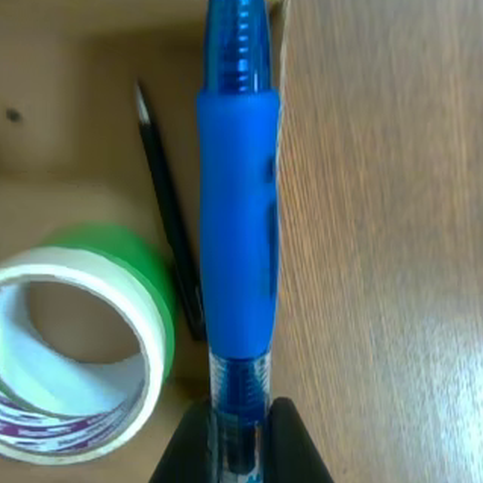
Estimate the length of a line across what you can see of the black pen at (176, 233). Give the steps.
Physical size ≈ 13.8 cm
Endpoints: (140, 84), (203, 340)
Size in pixels = √((203 - 140)² + (340 - 84)²) = 264 px
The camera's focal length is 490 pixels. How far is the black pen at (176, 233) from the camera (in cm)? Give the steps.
Distance = focal length · physical size / size in pixels = 490 · 13.8 / 264 = 25.6 cm
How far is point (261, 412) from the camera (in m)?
0.09
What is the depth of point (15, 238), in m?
0.25
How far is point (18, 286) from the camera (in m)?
0.25
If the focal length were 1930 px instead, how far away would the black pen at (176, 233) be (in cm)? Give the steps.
Distance = focal length · physical size / size in pixels = 1930 · 13.8 / 264 = 100.9 cm
